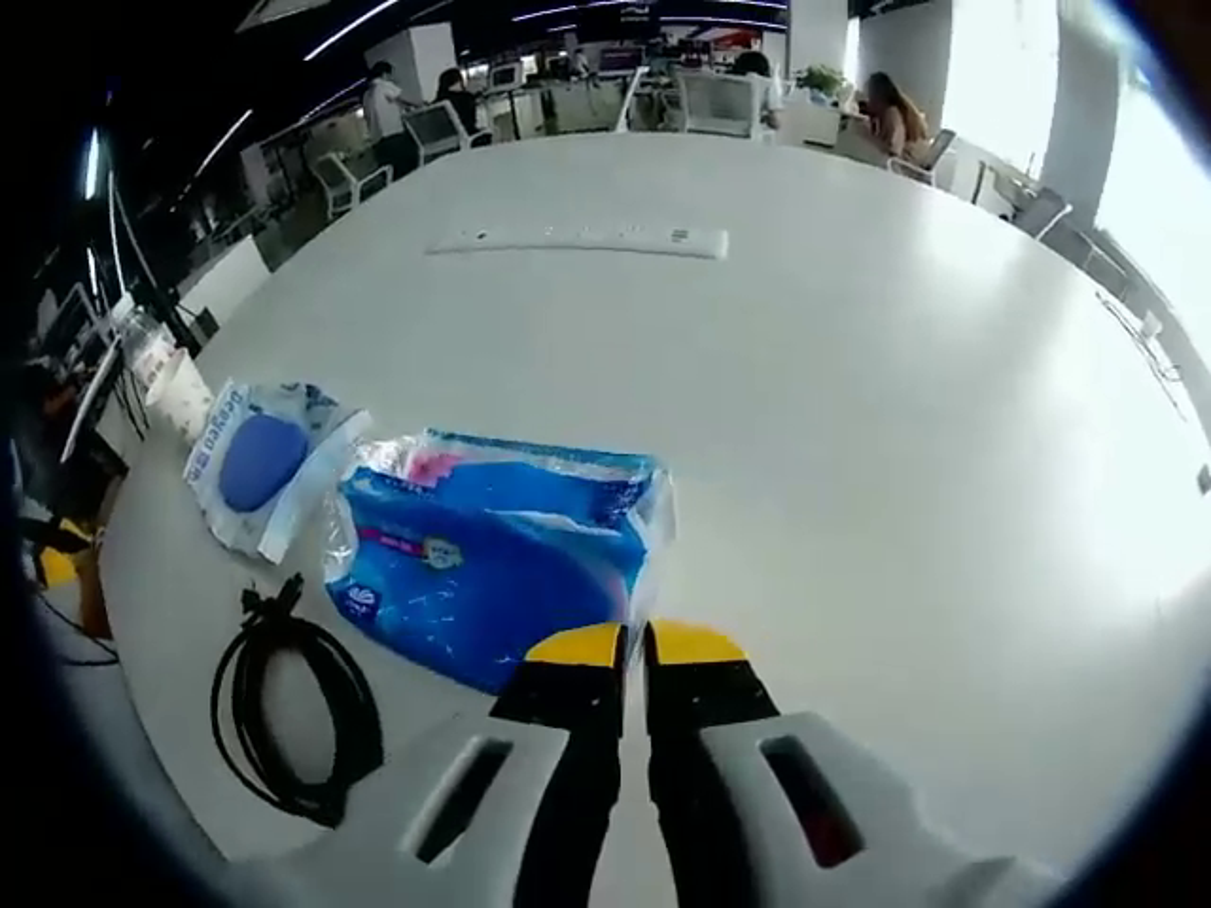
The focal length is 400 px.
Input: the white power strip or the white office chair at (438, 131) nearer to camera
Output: white power strip
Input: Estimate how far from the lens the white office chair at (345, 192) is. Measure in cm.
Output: 199
